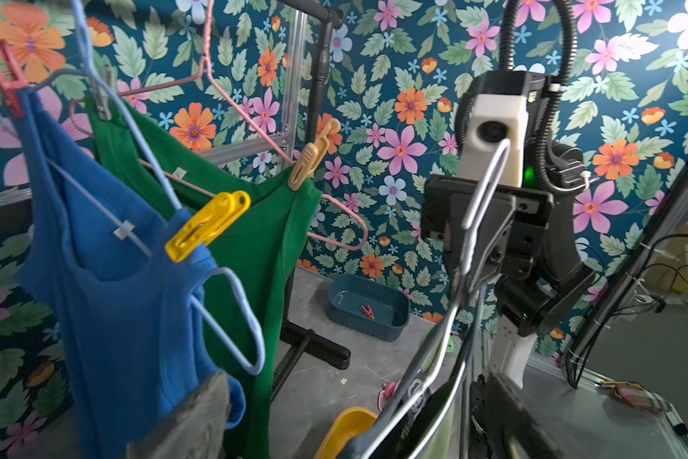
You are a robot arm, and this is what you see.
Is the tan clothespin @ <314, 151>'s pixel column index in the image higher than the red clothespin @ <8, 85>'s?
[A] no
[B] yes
B
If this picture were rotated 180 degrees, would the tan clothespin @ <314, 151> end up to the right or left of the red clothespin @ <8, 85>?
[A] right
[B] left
B
